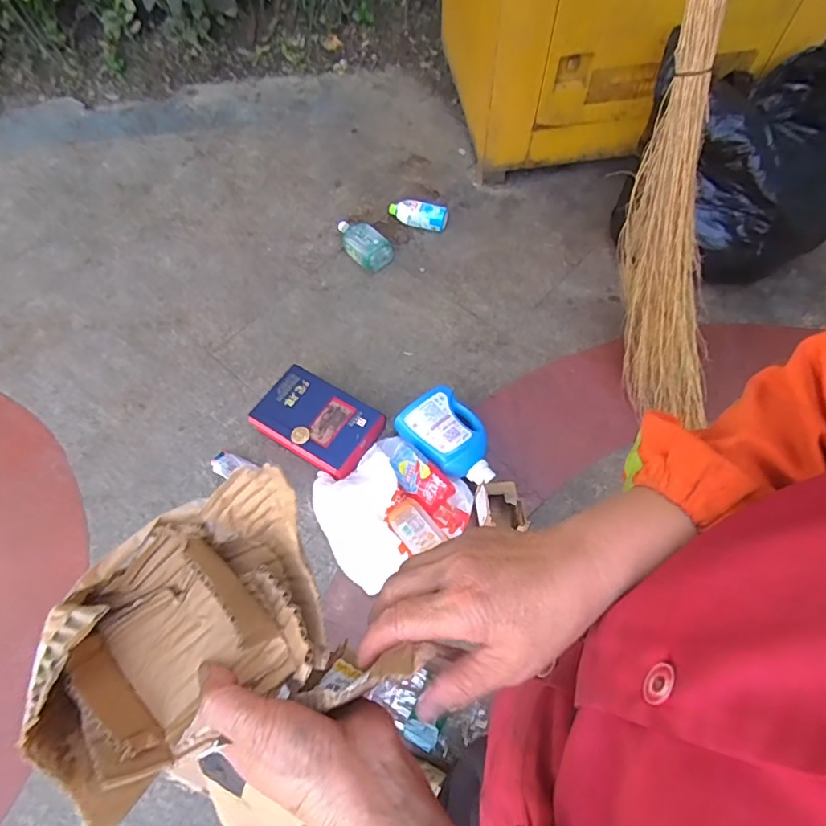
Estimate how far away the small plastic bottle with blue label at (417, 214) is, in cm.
168.8
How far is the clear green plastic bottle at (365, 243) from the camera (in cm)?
162.1
